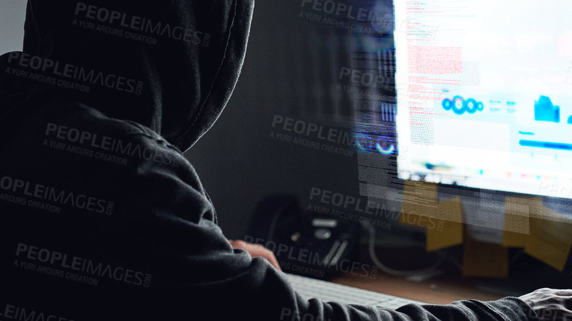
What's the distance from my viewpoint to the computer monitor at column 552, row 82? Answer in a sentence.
From where the picture was taken, the computer monitor at column 552, row 82 is about 1.121 meters away.

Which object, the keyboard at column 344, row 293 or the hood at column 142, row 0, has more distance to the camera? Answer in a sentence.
Of the two, the keyboard at column 344, row 293 and the hood at column 142, row 0, the farther is the keyboard.

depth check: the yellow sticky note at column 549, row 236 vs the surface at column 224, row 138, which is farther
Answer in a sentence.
Between the yellow sticky note at column 549, row 236 and the surface at column 224, row 138, the greater distance from the camera belongs to the surface at column 224, row 138.

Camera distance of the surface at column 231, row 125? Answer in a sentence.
In this image, the depth of the surface at column 231, row 125 is roughly 1.610 meters.

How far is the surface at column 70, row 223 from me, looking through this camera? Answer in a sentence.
The distance between the lens and the surface at column 70, row 223 is 0.771 meters.

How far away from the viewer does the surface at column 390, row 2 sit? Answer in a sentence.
The surface at column 390, row 2 is at a depth of 1.236 meters.

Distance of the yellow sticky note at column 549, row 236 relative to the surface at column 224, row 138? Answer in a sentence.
In the real scene, the surface at column 224, row 138 and the yellow sticky note at column 549, row 236 are separated by 0.682 meters, point to point.

